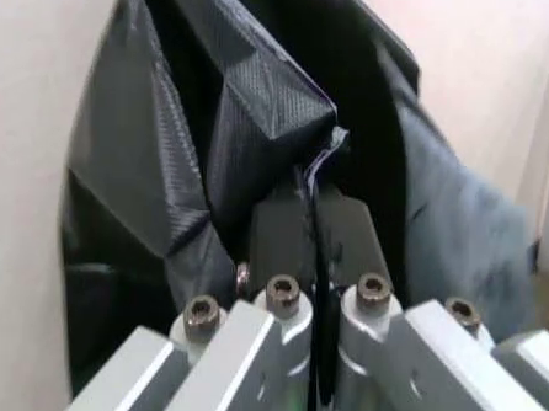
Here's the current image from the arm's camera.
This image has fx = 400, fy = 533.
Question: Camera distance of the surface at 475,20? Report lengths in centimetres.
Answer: About 49.5 centimetres.

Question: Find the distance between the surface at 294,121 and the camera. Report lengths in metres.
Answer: About 0.124 metres.

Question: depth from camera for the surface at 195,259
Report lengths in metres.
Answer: About 0.122 metres.

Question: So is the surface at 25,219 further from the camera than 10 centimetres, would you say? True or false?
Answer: True.

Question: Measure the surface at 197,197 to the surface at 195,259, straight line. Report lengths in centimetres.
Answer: About 1.4 centimetres.

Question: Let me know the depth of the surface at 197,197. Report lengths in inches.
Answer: About 4.9 inches.

